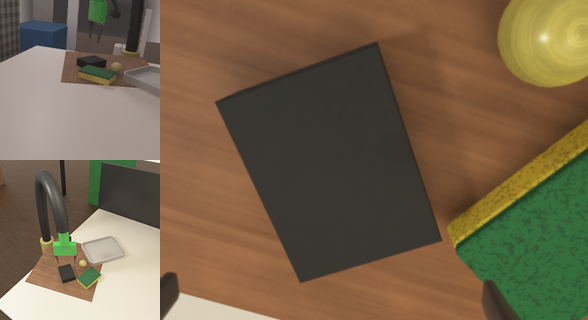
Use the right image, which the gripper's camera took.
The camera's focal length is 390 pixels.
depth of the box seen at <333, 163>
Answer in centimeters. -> 16.5 cm
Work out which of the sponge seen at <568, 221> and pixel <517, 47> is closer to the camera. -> pixel <517, 47>
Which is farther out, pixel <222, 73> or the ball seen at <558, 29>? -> pixel <222, 73>
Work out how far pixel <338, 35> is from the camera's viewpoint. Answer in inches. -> 7.0 in
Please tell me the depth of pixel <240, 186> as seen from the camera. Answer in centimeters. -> 20.0 cm
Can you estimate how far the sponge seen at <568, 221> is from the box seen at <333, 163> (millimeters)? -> 108 mm
